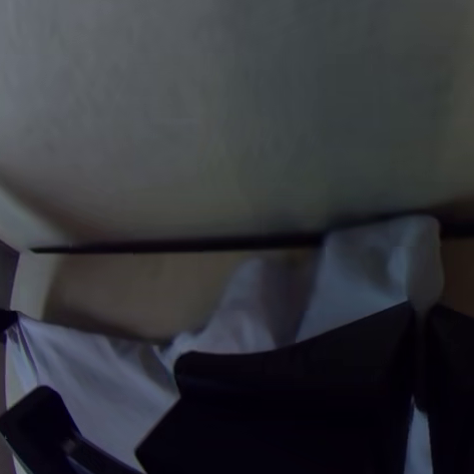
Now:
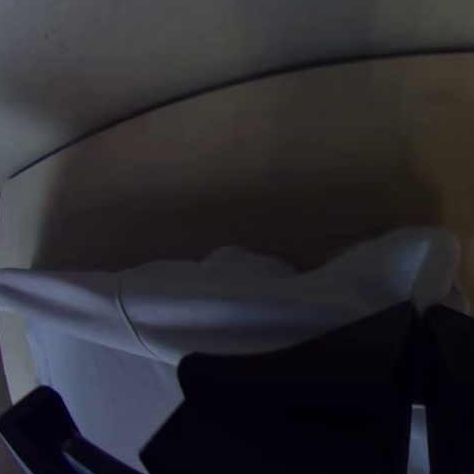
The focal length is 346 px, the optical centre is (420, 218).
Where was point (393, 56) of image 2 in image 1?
out of view
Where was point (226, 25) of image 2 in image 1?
[251, 169]
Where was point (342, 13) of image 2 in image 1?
[428, 168]
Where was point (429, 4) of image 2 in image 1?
out of view
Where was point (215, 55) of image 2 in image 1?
[240, 203]
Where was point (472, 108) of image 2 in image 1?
out of view
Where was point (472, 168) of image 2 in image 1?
out of view
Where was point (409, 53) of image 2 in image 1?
out of view
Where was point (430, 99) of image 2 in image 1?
out of view
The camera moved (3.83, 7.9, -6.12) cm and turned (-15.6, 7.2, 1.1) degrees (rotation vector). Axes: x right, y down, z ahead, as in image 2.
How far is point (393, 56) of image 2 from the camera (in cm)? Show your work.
Same point in image 1: out of view, so can't triangulate
Depth by eye ~ 24.4 cm
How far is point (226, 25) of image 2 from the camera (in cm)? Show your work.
Same point in image 1: (251, 169)
Lens distortion: too large to triangulate
Depth by eye ~ 19.4 cm
